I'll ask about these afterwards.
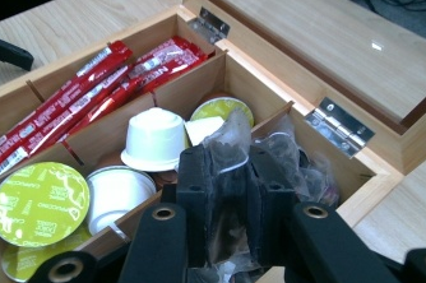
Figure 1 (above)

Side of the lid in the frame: right.
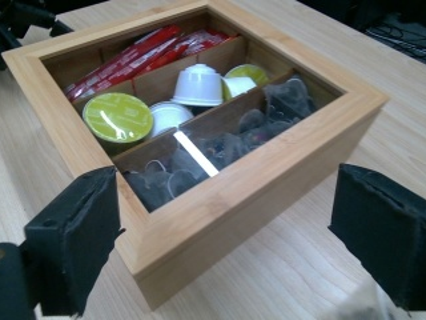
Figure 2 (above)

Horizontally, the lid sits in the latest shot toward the left.
